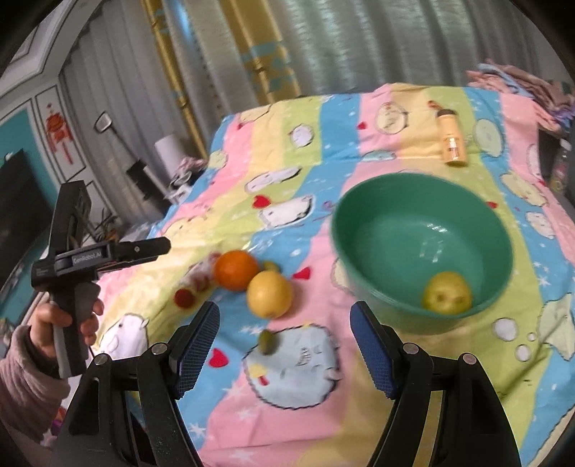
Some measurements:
Along the camera's viewing axis, pixel (457, 136) is 14.2 in out.
Along the camera's viewing axis, pixel (282, 113) is 25.2 in out.
Along the camera's viewing axis, pixel (346, 232) is 10.0 in out.
Along the camera's viewing axis, pixel (143, 125) is 48.2 in out.
Along the camera's viewing axis, pixel (278, 428) is 5.8 in out.
Along the camera's viewing axis, pixel (253, 414) is 6.5 in out.
Between pixel (282, 113) and pixel (457, 136), the distance is 21.1 in.
Pixel (347, 195) is at a depth of 10.0 in.
